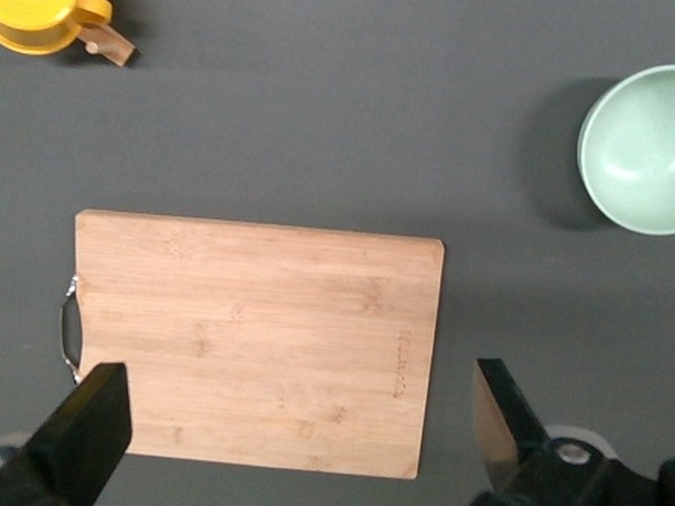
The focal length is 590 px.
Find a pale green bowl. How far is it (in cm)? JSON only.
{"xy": [666, 139], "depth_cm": 50.3}
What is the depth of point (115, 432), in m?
0.14
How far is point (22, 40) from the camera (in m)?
0.44
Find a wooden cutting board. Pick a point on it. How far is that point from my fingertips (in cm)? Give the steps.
Where the fingertips would meet: at (304, 398), depth ≈ 16.4 cm
Wooden cutting board: at (273, 345), depth ≈ 54.4 cm
Forward = object depth − fingertip depth = 54.4 − 16.4 = 38.0 cm
Right of the fingertips ≈ -5.2 cm
Down from the fingertips ≈ 9.4 cm
Total distance = √(forward² + right² + down²) = √(38.0² + (-5.2)² + 9.4²) = 39.5 cm
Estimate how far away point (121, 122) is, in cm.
52.3
